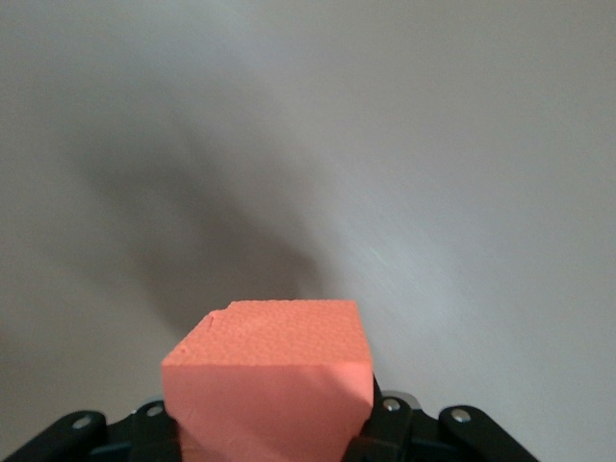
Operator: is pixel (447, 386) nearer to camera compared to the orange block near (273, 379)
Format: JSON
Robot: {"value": false}
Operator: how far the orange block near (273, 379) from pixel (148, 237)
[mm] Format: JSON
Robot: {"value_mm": 142}
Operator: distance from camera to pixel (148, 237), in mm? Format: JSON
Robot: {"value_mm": 211}
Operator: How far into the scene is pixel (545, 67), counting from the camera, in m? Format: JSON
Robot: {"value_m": 0.208}
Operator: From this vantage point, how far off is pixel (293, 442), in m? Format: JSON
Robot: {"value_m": 0.103}
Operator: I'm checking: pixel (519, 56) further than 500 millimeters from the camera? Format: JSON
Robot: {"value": false}
